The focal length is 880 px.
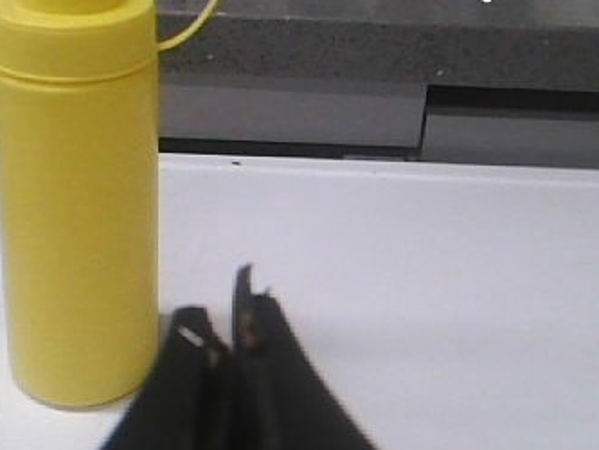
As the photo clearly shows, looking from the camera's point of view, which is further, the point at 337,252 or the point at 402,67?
the point at 402,67

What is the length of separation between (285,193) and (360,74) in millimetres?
85

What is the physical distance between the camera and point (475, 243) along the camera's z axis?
496 mm

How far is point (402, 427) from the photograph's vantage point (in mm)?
374

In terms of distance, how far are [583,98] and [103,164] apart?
0.36 meters

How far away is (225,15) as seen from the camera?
0.52m

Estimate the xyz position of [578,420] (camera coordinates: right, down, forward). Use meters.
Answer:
(0.112, 0.078, 0.387)

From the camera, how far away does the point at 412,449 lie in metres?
0.36

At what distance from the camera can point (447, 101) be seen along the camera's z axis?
0.56m

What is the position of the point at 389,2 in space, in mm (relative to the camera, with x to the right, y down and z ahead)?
(57, -140, 555)

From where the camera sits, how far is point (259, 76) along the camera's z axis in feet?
1.75

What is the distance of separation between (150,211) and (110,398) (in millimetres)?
81

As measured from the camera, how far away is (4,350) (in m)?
0.39

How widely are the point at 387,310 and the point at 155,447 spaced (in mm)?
364

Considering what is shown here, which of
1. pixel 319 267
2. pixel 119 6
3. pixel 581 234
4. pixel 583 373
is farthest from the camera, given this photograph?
pixel 581 234

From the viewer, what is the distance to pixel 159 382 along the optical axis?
92mm

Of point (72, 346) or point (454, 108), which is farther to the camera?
point (454, 108)

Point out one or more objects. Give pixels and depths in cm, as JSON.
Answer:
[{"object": "bottle", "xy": [72, 202], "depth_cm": 30.9}]
